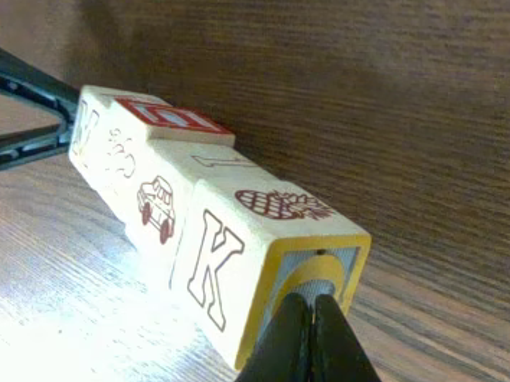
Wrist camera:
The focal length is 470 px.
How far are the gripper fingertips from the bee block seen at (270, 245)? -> 0.7 inches
